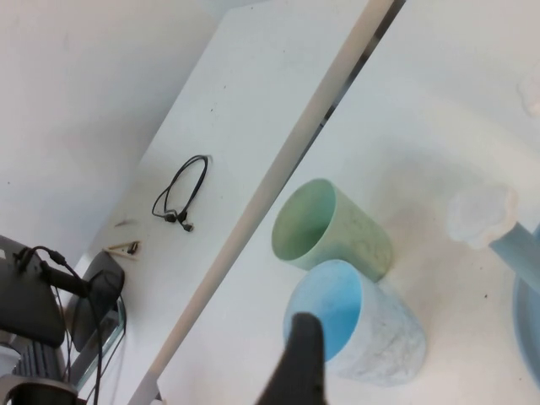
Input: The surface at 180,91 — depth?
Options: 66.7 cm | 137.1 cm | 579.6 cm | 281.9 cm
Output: 137.1 cm
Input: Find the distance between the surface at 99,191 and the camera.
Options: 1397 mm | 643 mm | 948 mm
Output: 1397 mm
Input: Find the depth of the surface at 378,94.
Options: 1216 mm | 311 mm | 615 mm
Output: 615 mm
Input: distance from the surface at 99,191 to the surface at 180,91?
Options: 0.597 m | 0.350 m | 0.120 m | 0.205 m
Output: 0.350 m
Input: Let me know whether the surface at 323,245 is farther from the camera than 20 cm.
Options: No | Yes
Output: Yes
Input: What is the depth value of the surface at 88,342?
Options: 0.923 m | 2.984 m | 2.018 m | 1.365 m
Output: 0.923 m
